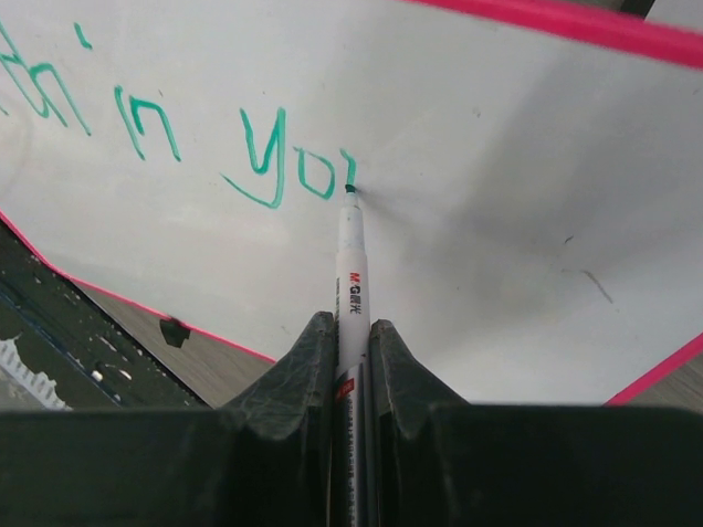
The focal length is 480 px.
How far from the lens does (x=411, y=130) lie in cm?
15.2

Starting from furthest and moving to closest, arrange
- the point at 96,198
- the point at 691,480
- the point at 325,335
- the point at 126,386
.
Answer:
1. the point at 126,386
2. the point at 96,198
3. the point at 325,335
4. the point at 691,480

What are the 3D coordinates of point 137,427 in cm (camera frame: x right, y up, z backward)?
(-1.5, -1.2, -3.4)

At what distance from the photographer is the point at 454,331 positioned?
9.00 inches

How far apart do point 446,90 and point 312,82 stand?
0.044 meters

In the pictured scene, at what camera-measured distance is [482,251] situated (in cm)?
18.0

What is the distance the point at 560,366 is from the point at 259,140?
16.5 centimetres

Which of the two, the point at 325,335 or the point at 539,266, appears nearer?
the point at 325,335

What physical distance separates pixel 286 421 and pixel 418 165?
0.365 feet

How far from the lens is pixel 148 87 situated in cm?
18.5

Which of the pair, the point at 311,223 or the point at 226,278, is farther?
the point at 226,278

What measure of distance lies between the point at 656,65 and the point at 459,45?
0.047 metres

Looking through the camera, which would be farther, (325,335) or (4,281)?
(4,281)

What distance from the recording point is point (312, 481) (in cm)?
7.0

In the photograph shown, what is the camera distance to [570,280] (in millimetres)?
173

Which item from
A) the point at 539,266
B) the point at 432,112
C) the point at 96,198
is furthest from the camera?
the point at 96,198

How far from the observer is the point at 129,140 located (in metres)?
0.216

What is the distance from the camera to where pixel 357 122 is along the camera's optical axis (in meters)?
0.158

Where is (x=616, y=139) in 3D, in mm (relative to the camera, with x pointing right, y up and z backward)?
(71, 33, -126)

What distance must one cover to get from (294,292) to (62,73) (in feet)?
0.472

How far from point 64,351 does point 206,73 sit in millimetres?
412

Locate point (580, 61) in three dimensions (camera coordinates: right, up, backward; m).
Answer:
(0.056, 0.050, -0.115)

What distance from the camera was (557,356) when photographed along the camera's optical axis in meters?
0.212
